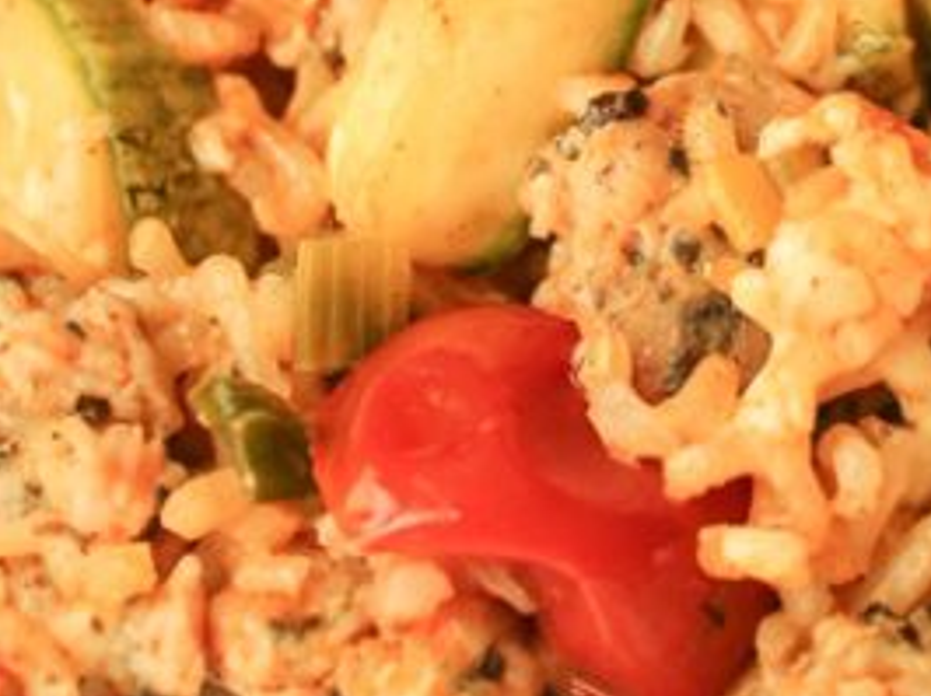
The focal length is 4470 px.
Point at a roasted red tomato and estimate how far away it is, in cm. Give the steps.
Position in the image: (533, 505)
Edge pixels: (362, 358), (736, 680)
Apparent span = √((736 − 362)² + (680 − 358)²) = 494 px
True span ≈ 3.5 cm
Depth = focal length × true span / apparent span = 4470 × 3.5 / 494 = 31.7 cm
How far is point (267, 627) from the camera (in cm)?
31.5
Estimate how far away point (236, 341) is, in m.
0.332
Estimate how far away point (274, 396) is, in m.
0.329
